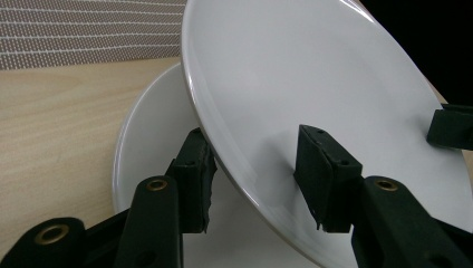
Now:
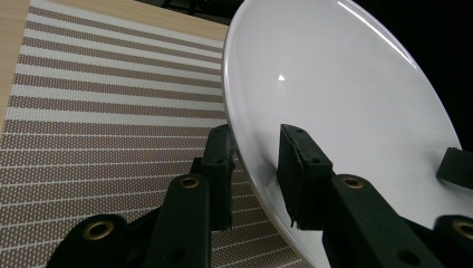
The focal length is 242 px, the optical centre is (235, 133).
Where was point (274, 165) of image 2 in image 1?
moved
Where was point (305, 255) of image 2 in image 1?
moved
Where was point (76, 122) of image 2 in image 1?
out of view
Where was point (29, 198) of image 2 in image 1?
out of view
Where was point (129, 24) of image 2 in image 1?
out of view
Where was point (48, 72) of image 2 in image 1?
out of view
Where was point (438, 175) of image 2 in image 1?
moved
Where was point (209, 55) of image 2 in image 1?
out of view
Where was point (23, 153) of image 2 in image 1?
out of view
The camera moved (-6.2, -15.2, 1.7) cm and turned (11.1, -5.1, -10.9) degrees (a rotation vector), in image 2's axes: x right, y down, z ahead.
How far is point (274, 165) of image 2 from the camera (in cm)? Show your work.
Same point in image 1: it moved, so can't triangulate
Depth by eye ≈ 10.5 cm
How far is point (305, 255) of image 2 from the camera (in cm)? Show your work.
Same point in image 1: it moved, so can't triangulate
Depth by eye ≈ 8.5 cm
